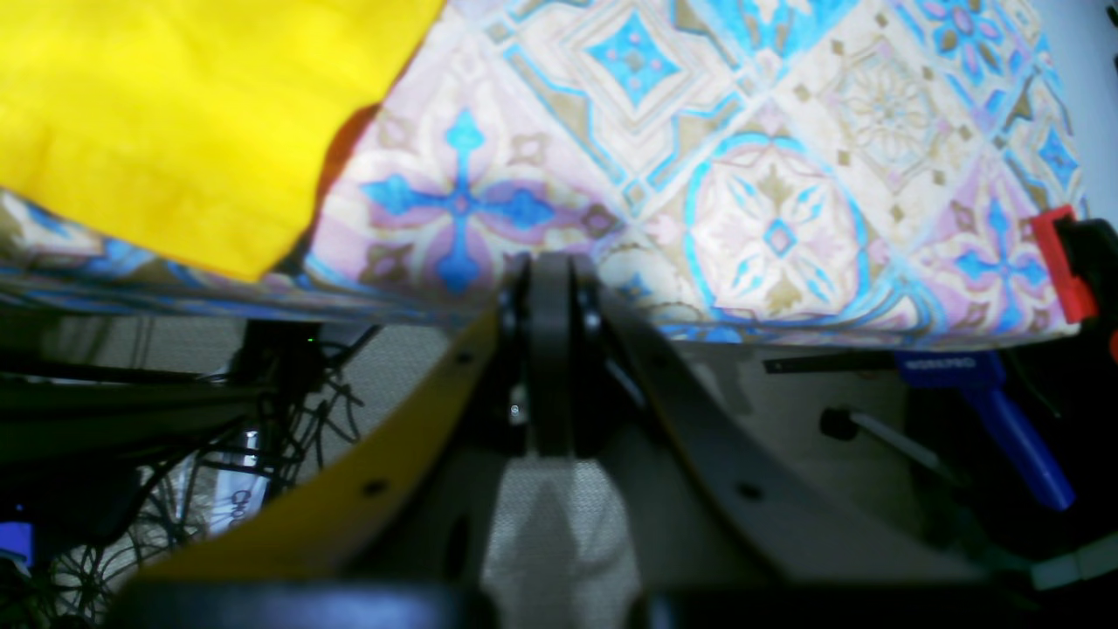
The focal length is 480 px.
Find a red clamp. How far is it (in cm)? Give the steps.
Pixel: (1060, 262)
Endpoints: (1049, 211), (1085, 319)
Size in pixels = √((1085 − 1049)² + (319 − 211)²) = 114 px
True size ≈ 5.8 cm
Distance from the camera = focal length × true size ÷ size in pixels = 480 × 5.8 ÷ 114 = 24.4 cm
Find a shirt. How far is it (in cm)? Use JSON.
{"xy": [175, 114], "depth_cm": 13.4}
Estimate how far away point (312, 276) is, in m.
0.145
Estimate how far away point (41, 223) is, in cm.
12.5
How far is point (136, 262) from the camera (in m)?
0.132
